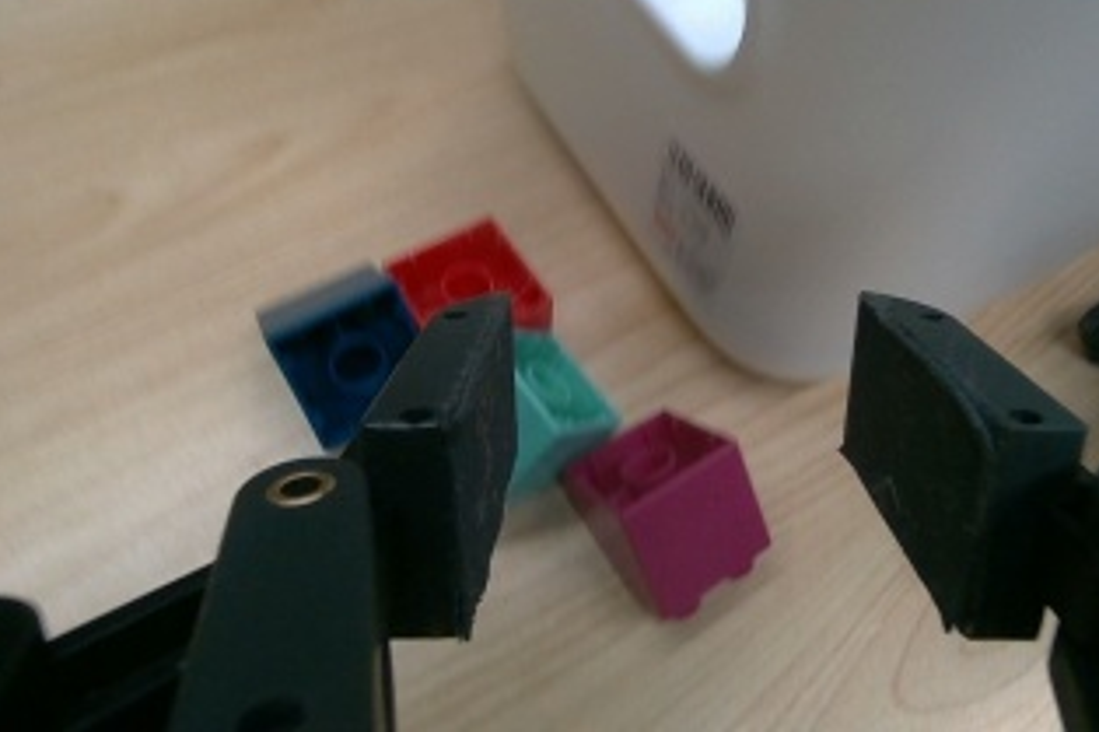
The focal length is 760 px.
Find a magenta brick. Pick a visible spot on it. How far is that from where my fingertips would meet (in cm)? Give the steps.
Where the fingertips would meet: pixel (674, 363), depth ≈ 11.4 cm
Magenta brick: pixel (673, 506), depth ≈ 16.0 cm
Forward = object depth - fingertip depth = 16.0 - 11.4 = 4.6 cm
Right of the fingertips ≈ 0.4 cm
Down from the fingertips ≈ 3.3 cm
Straight-line distance = √(forward² + right² + down²) = √(4.6² + 0.4² + 3.3²) = 5.7 cm
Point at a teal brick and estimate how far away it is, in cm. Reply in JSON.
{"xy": [558, 401], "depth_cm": 17.9}
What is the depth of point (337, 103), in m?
0.246
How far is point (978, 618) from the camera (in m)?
0.073
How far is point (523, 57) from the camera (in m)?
0.233
